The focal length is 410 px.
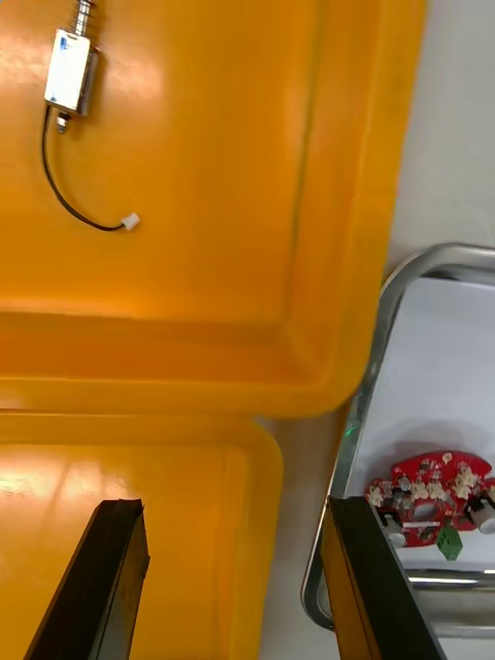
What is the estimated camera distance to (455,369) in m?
0.244

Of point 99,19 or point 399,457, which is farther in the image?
point 399,457

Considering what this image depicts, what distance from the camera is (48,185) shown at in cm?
19.6

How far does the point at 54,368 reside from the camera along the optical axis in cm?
16.4

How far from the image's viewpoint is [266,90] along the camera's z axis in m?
0.192

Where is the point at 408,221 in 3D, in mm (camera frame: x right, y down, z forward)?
(92, -53, 218)

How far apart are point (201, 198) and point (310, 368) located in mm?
100

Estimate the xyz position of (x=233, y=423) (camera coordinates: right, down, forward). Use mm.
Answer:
(-2, 43, 170)

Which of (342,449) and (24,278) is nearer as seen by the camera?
(24,278)

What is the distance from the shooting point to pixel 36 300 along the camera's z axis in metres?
0.211

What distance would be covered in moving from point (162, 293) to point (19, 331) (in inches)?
2.85

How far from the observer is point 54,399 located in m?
0.160

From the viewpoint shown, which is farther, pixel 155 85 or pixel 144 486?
pixel 144 486

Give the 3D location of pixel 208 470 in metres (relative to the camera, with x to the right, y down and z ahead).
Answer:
(-0.018, 0.093, 0.250)

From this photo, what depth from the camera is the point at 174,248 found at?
210mm

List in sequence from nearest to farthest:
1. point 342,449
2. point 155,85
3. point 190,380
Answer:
point 190,380 → point 155,85 → point 342,449

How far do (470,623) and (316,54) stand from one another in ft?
1.202

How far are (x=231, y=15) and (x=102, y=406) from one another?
18.2 cm

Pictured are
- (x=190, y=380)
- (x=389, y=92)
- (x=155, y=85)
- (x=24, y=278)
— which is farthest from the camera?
(x=24, y=278)

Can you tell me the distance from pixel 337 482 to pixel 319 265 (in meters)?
0.144

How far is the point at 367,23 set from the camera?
0.140m

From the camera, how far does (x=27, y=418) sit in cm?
16.1

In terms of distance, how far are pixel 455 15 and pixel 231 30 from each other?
0.108m
